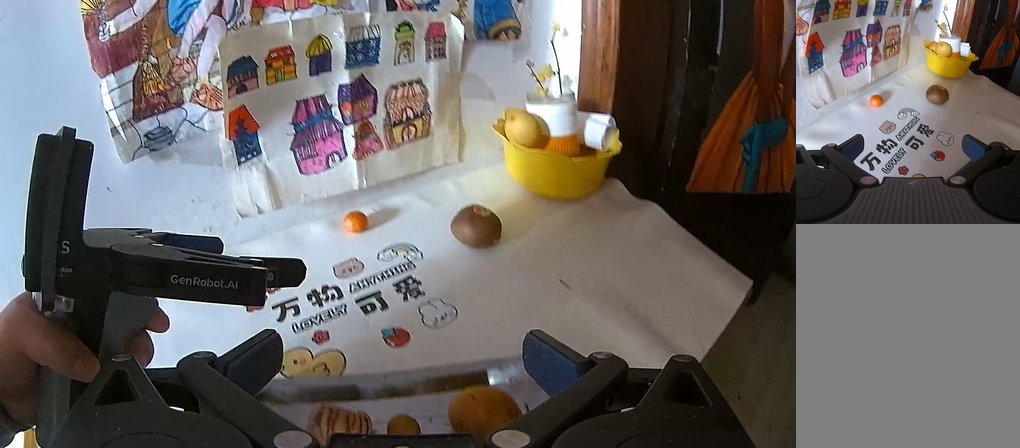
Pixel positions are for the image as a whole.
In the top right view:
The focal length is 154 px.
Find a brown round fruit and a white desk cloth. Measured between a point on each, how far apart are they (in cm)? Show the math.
Brown round fruit: pixel (937, 94), depth ~ 40.9 cm
White desk cloth: pixel (984, 104), depth ~ 46.9 cm
Offset in the image plane ~ 17.3 cm
Depth offset = 46.9 - 40.9 = 6.0 cm
Total distance = sqrt(offset in the image plane**2 + depth offset**2) = sqrt(17.3**2 + 6.0**2) = 18.3 cm
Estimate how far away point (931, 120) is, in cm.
37.7
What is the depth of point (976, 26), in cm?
69.9
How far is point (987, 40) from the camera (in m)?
0.81
